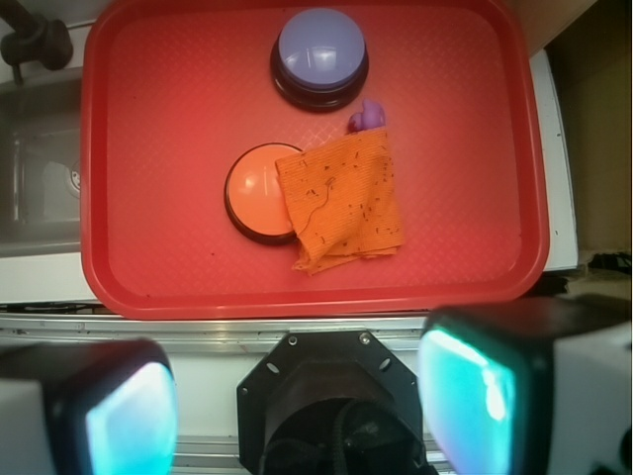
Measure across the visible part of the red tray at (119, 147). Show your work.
True span ~ 41.0 cm
Edges: (82, 159), (541, 159)
Span in the image = 541 - 82 = 459 px
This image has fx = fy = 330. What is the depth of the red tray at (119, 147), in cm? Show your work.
Distance = focal length * true span / span in the image = 330 * 41.0 / 459 = 29.5 cm
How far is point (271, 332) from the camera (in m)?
0.281
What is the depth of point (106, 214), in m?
0.283
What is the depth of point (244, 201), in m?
0.255
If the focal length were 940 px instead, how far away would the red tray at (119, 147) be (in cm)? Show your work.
Distance = focal length * true span / span in the image = 940 * 41.0 / 459 = 84.0 cm
